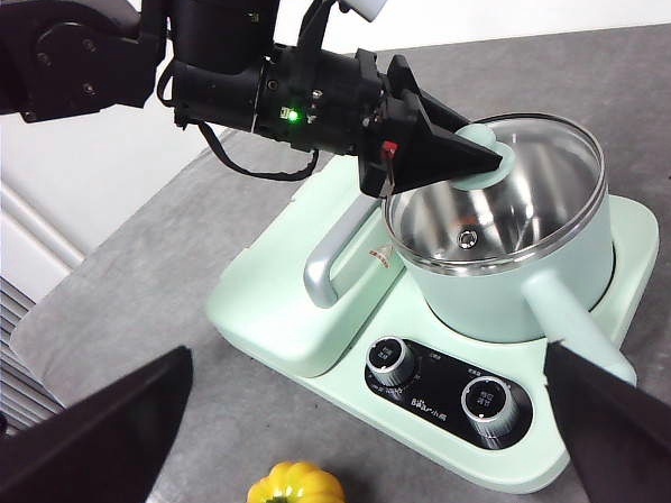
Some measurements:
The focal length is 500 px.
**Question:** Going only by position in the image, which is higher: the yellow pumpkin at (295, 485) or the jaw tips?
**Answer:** The jaw tips are higher in the image.

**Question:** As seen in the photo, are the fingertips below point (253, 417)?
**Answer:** No.

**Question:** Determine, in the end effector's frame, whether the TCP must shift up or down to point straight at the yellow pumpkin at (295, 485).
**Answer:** Go down.

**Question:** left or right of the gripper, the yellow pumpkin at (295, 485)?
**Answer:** Left, judging by the image.

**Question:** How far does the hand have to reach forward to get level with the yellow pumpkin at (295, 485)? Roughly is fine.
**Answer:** Around 0.17 metres forward.

